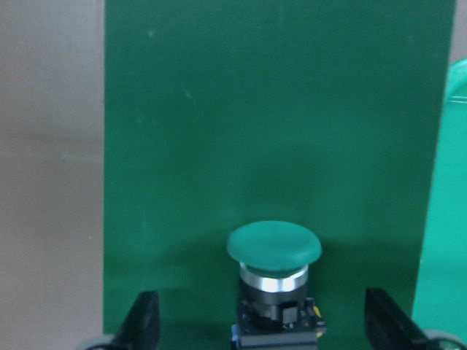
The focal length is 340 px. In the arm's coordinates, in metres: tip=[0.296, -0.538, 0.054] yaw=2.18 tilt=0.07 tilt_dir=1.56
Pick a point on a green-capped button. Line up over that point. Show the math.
Green-capped button: at (268, 246)
Going straight down, the gripper lands at: (260, 299)
Gap right in the picture ≈ 0.000 m
Gap up in the picture ≈ 0.034 m
Picture right, in the arm's axes = (cos(yaw), sin(yaw)) = (cos(2.18), sin(2.18)) = (-0.572, 0.820)
Picture up, in the arm's axes = (-sin(yaw), cos(yaw)) = (-0.820, -0.572)
Move = gap right × picture right + gap up × picture up = 0.000 × (-0.572, 0.820) + 0.034 × (-0.820, -0.572) = (-0.028, -0.019) m
Goal = tip + move = (0.296, -0.538) + (-0.028, -0.019) = (0.268, -0.557) m
Distance to move = √((-0.028)² + (-0.019)²) = 0.034 m
Lined up before moving (within 0.02 m)? 0.034 ≥ 0.02, so no
